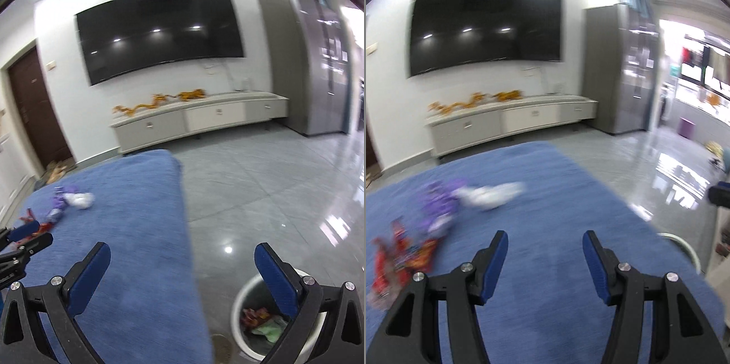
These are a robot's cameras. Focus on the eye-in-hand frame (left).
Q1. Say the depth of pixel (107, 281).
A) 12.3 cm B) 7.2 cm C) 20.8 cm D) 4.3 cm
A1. C)

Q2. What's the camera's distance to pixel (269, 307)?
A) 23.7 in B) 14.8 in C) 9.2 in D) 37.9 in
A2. B)

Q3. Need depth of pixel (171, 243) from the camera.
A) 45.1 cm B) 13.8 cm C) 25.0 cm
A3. C)

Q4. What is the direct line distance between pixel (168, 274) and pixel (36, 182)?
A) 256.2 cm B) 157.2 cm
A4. A)

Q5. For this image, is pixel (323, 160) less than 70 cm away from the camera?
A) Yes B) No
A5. B)

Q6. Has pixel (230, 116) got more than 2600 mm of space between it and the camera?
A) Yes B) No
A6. B)

